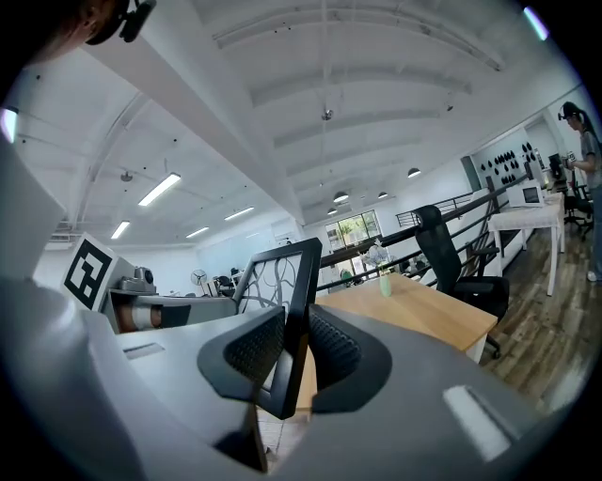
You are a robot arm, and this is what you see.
Depth to pixel (256,235), please.
(A) 10.52 m
(B) 6.52 m
B
How far away from the viewer does pixel (220,146) sit?
(A) 3.79 m
(B) 1.01 m
(C) 0.52 m
(D) 1.96 m
B
What's the z-distance of pixel (296,233) from the camera?
(A) 6.41 m
(B) 9.75 m
A
What depth does the camera see pixel (391,152) at?
(A) 4.92 m
(B) 8.31 m
(C) 23.74 m
(D) 14.05 m
A
How far is pixel (357,176) from where the picture was taken?
(A) 4.33 m
(B) 6.63 m
B
Estimate the camera's range to pixel (211,252).
(A) 0.88 m
(B) 1.74 m
(C) 3.41 m
(D) 6.70 m
D
Depth of pixel (403,318) from the viewer?
(A) 0.49 m
(B) 0.05 m
(C) 0.22 m
(D) 0.10 m
A
What distance is there between pixel (256,235) and pixel (391,152)?
(A) 7.18 m
(B) 10.71 m
A
